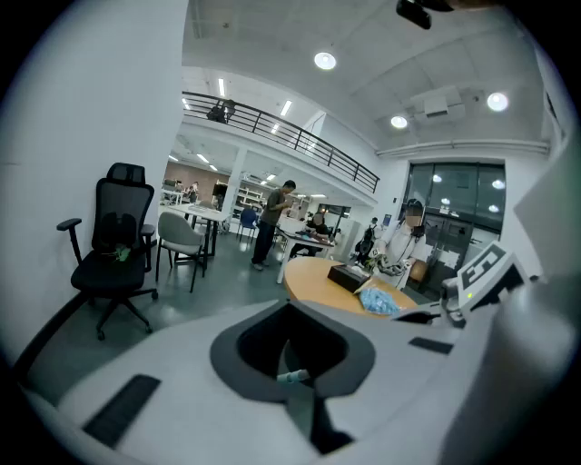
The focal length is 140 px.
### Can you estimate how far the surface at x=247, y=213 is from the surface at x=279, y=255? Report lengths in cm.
approx 134.0 centimeters

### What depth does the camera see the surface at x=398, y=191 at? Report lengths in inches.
About 174.5 inches.

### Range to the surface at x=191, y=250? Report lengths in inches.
Somewhere near 45.8 inches.

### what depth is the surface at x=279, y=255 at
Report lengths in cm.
330.3 centimeters.

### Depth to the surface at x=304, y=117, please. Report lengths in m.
Maybe 5.406 meters.

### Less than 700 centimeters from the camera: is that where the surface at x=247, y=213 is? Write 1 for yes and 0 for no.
1

